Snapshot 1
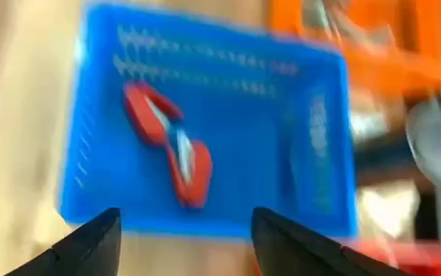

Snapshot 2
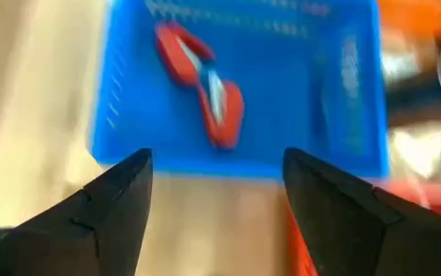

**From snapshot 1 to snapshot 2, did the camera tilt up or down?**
down

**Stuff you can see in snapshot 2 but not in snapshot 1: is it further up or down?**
down

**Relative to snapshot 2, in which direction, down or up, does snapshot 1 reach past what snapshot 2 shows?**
up

